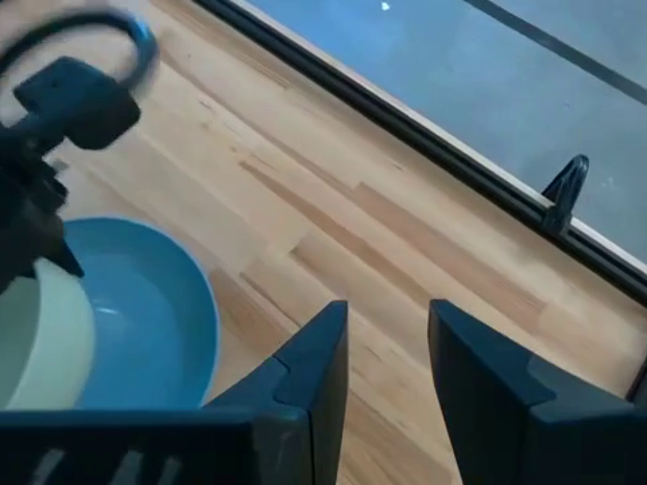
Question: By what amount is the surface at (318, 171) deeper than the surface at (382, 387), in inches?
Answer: approx. 3.6 inches

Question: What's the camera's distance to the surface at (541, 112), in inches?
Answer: approx. 63.4 inches

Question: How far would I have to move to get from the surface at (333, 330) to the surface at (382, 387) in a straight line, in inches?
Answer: approx. 13.2 inches

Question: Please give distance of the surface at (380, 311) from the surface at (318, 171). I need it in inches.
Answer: approx. 6.7 inches

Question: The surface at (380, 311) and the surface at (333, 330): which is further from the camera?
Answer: the surface at (380, 311)

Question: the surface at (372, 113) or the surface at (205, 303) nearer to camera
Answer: the surface at (205, 303)

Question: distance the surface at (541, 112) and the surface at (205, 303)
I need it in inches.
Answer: approx. 63.9 inches

